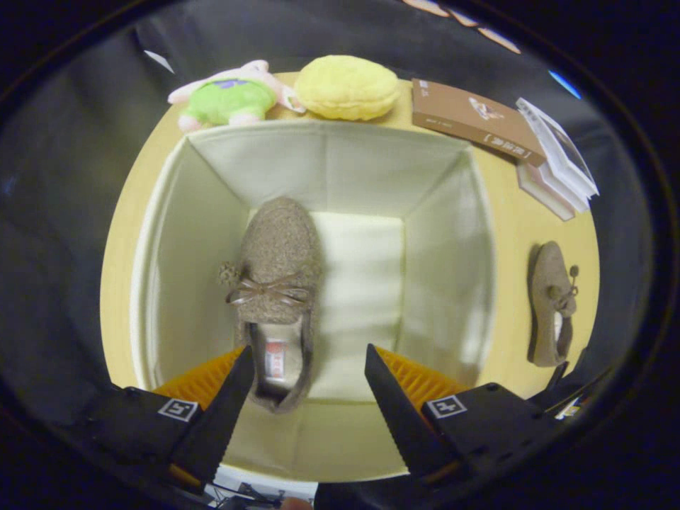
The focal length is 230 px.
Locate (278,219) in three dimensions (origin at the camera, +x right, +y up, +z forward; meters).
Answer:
(-0.056, 0.037, 0.204)

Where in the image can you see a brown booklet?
(472, 116)

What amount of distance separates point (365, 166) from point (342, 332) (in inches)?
7.82

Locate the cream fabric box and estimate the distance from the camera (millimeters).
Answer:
[443, 248], 179 millimeters

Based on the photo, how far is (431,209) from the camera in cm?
20.0

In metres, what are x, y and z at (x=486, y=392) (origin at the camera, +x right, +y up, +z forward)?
(0.066, -0.066, 0.067)

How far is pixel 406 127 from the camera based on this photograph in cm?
33.1

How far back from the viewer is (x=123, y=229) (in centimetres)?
29.0

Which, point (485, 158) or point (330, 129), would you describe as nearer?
point (330, 129)

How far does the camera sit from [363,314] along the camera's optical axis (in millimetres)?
255

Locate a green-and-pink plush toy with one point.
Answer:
(227, 95)

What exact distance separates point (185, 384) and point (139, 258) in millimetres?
88

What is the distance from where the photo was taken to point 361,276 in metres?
0.264

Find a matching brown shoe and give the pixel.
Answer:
[550, 301]

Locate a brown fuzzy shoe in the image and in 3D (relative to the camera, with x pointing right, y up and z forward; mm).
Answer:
(278,282), at (-48, -25, 177)

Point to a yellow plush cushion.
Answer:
[347, 87]

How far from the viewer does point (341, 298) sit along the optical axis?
0.259 m

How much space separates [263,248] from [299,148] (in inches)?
3.95

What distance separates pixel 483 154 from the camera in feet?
1.087

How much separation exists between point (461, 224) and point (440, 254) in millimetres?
41

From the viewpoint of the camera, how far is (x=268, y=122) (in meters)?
0.127

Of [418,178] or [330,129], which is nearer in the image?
[330,129]

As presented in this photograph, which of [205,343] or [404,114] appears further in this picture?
[404,114]
